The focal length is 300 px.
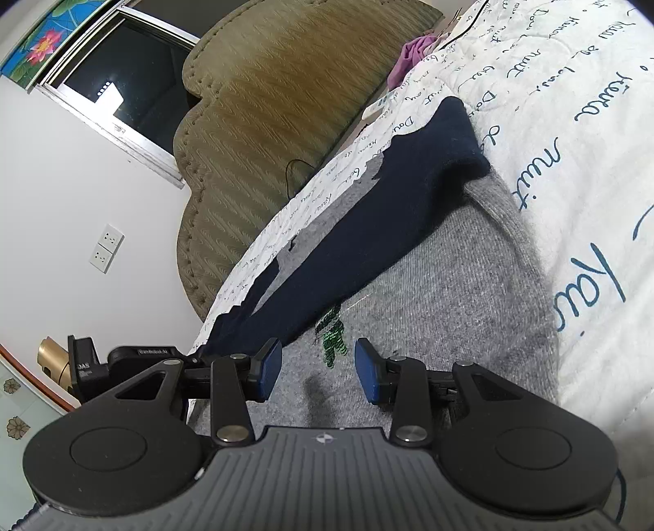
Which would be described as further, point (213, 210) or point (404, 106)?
point (213, 210)

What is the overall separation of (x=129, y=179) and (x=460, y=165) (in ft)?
3.97

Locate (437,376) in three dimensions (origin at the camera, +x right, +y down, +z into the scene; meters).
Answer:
(0.035, 0.032, 0.086)

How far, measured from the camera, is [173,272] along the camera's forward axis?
3.388ft

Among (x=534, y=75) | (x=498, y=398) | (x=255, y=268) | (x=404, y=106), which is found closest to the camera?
(x=498, y=398)

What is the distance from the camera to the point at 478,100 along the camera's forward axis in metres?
0.20

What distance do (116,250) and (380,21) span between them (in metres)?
1.66

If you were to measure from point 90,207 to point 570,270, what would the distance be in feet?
4.38

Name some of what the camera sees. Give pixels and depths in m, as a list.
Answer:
- sweater (442,294): 0.130 m

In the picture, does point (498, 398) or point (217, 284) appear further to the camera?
point (217, 284)

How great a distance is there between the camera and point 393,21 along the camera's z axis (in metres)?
1.18

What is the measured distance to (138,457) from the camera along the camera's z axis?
0.139 feet

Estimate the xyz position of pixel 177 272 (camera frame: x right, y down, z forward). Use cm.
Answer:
(-54.7, -0.5, 103.9)

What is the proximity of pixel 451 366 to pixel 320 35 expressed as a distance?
4.886 ft

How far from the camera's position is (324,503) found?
0.04m

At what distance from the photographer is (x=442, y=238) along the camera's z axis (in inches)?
5.92

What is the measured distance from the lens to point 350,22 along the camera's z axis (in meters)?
1.12

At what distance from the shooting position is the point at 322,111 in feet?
3.65
